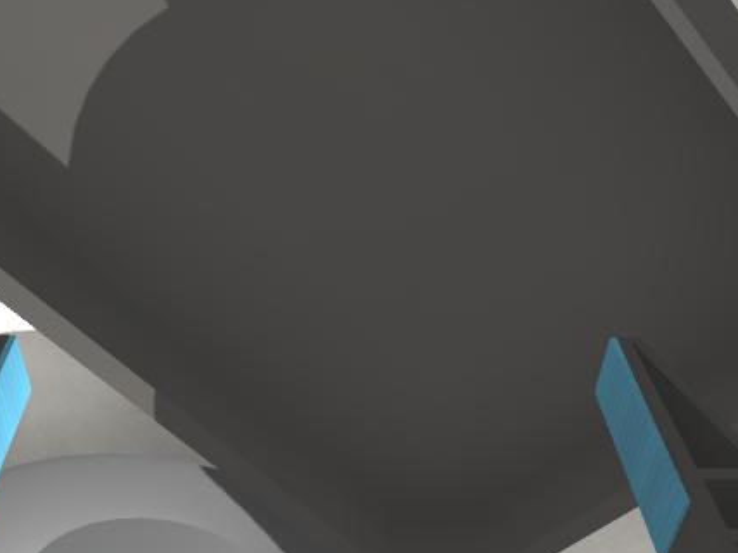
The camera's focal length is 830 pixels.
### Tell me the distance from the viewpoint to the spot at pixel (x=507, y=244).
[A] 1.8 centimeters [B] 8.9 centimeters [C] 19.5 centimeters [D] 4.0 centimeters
C

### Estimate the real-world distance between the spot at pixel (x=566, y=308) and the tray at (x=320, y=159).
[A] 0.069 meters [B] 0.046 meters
A

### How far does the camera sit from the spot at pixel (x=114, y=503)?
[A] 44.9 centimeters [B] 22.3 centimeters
B

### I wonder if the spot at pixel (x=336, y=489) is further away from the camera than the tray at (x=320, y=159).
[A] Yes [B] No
A

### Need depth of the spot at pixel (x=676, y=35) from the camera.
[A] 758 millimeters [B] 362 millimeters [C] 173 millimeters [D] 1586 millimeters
C

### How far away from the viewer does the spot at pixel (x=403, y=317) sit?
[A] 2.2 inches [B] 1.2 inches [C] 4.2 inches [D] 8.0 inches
D

